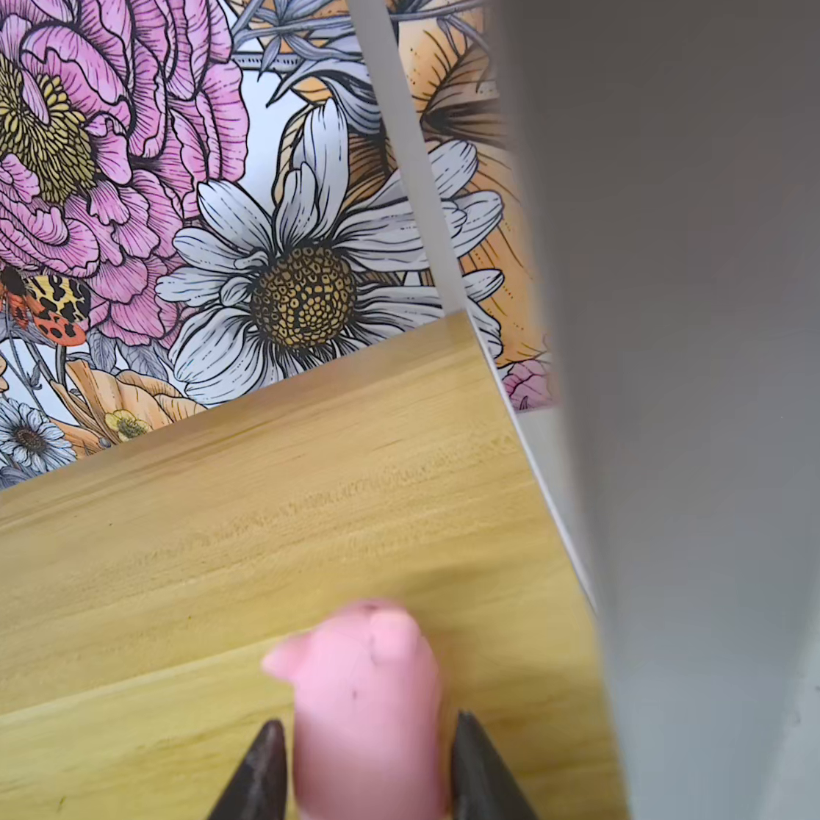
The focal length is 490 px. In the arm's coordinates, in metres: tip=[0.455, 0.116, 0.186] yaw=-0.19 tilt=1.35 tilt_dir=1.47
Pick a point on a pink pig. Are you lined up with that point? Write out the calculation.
Pink pig: pixel (360, 670)
Spot straight below the gripper: (363, 745)
Gap right in the picture ≈ 0.006 m
Gap up in the picture ≈ 0.004 m
Picture right, in the arm's axes = (cos(yaw), sin(yaw)) = (cos(-0.19), sin(-0.19)) = (0.982, -0.189)
Picture up, in the arm's axes = (-sin(yaw), cos(yaw)) = (0.189, 0.982)
Move = gap right × picture right + gap up × picture up = 0.006 × (0.982, -0.189) + 0.004 × (0.189, 0.982) = (0.007, 0.003) m
New position = tip + move = (0.455, 0.116) + (0.007, 0.003) = (0.462, 0.119) m
Length of the move = √(0.007² + 0.003²) = 0.008 m
Lined up (within 0.02 m)? 0.008 < 0.02, so yes
